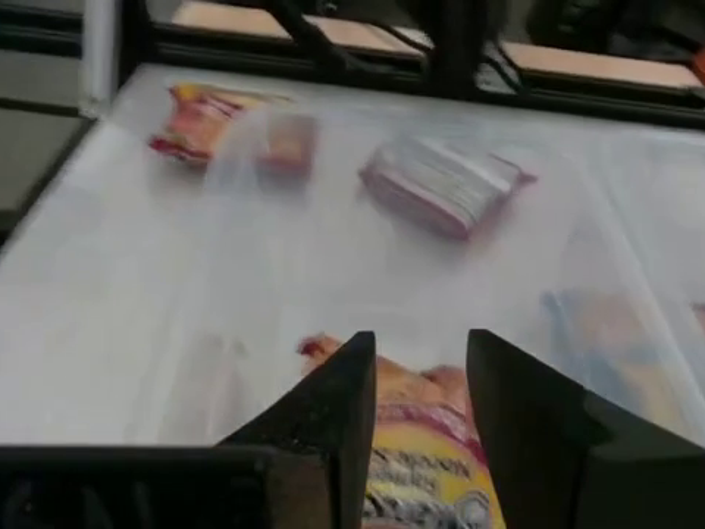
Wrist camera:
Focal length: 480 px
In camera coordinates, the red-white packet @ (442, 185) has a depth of thirty-nine centimetres.
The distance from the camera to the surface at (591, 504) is five centimetres.
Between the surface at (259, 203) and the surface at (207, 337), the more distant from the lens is the surface at (259, 203).
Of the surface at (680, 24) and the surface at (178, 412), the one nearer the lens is the surface at (178, 412).
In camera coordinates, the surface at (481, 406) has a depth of nine centimetres.
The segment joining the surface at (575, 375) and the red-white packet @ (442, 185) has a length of eighteen centimetres.
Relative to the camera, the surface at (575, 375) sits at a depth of thirty-two centimetres.
